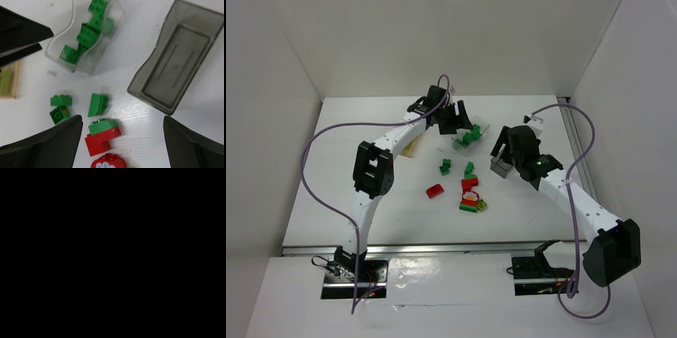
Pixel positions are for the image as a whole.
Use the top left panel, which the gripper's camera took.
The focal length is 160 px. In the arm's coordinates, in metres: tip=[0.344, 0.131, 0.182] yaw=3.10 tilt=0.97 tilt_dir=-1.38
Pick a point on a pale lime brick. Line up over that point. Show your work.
Pale lime brick: at (2, 81)
Going straight down, the gripper lands at: (155, 113)
Offset right in the picture: about -0.353 m
Offset up in the picture: about 0.074 m
Picture right, in the arm's axes = (cos(yaw), sin(yaw)) = (cos(3.10), sin(3.10)) = (-0.999, 0.042)
Picture up, in the arm's axes = (-sin(yaw), cos(yaw)) = (-0.042, -0.999)
Move = offset right * picture right + offset up * picture up = -0.353 * (-0.999, 0.042) + 0.074 * (-0.042, -0.999) = (0.350, -0.089) m
New position = tip + move = (0.344, 0.131) + (0.350, -0.089) = (0.694, 0.042) m
Distance to move = sqrt(0.350^2 + (-0.089)^2) = 0.361 m
Already lined up (within 0.02 m)? 0.361 >= 0.02, so no
